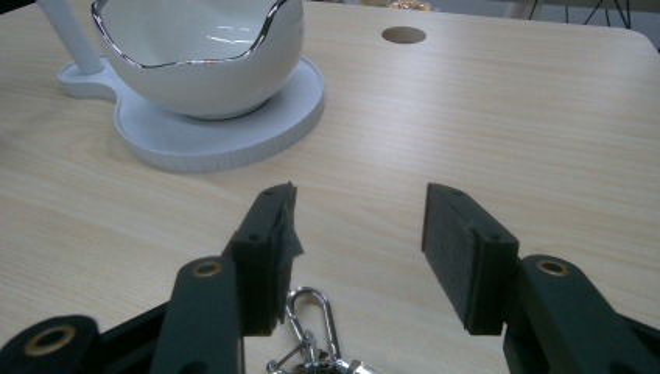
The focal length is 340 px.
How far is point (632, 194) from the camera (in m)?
0.207
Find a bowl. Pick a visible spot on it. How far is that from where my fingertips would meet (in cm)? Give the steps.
Where the fingertips would meet: pixel (356, 206), depth ~ 11.2 cm
Bowl: pixel (164, 33), depth ~ 25.5 cm
Ahead = object depth - fingertip depth = 25.5 - 11.2 = 14.3 cm
Right of the fingertips ~ -13.4 cm
Down from the fingertips ~ -12.3 cm
Total distance = sqrt(ahead**2 + right**2 + down**2) = sqrt(14.3**2 + (-13.4)**2 + (-12.3)**2) = 23.1 cm
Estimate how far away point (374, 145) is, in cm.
24.8
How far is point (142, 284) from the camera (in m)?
0.175
